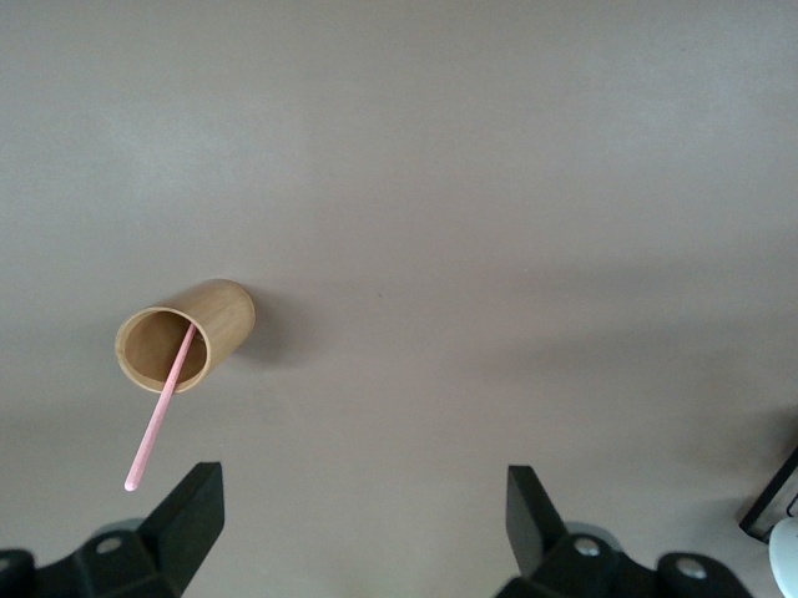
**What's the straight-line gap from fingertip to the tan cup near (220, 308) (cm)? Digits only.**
34.2

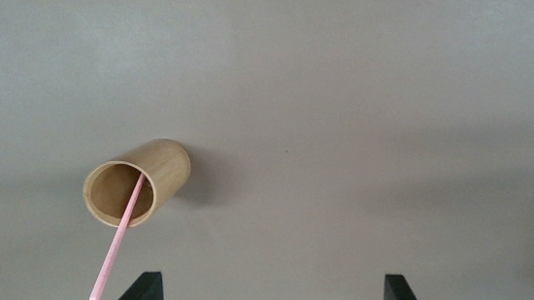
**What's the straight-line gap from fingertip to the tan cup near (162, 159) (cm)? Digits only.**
34.5

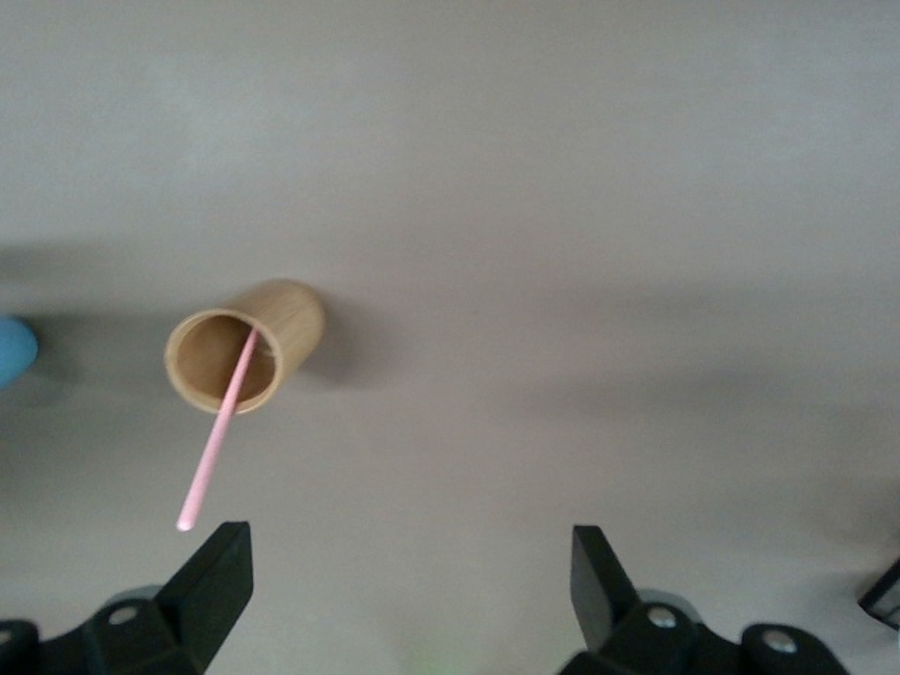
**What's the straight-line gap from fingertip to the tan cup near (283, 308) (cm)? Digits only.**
30.3

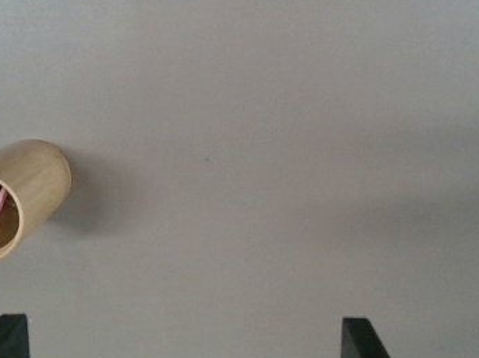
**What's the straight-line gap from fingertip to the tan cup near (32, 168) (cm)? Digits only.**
34.9

